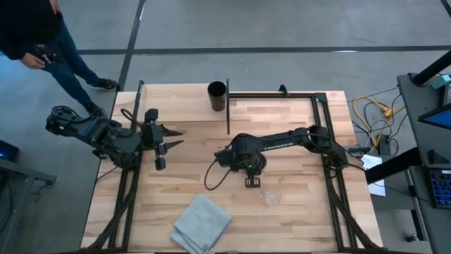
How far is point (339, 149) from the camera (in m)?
0.883
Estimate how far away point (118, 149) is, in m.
0.542
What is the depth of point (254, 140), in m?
0.707
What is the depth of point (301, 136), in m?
0.672
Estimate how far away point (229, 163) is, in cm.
78.7
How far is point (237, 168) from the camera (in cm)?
84.0
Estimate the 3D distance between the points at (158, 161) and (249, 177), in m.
0.347
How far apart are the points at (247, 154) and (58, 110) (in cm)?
59.1
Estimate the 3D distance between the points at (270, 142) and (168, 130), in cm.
31.9
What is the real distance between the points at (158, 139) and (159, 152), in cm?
6.5
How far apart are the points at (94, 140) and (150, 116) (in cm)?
16.1
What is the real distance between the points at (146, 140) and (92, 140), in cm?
13.7
